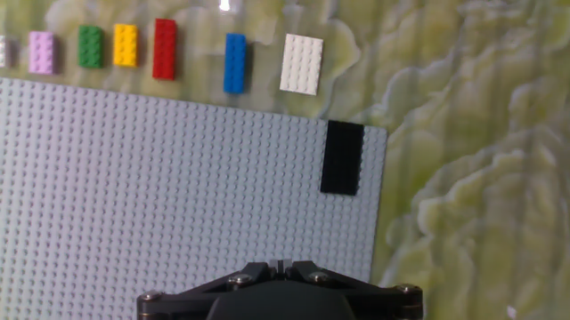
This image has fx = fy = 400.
**Question:** In a Ken Burns effect going from the wider white block at x=304, y=47 to the red block at x=165, y=26, does the view drift right or left?
a: right
b: left
**Answer:** b

**Question:** Suppose the wider white block at x=304, y=47 is dragged straight away from the red block at x=165, y=26. Which way does it move in the camera's view, left or right?
a: right
b: left
**Answer:** a

